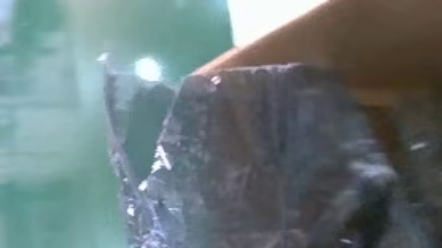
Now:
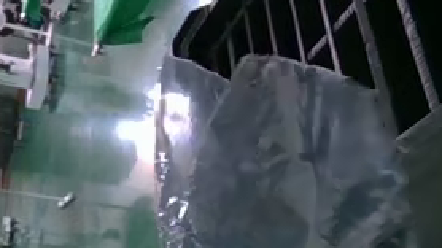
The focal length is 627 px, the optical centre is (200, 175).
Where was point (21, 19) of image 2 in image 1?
out of view
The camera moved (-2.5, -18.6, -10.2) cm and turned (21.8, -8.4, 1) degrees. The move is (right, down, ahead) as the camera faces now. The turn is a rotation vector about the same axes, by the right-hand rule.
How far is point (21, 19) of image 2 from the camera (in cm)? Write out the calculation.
In image 1: out of view, so can't triangulate
Estimated depth ≈ 682.1 cm
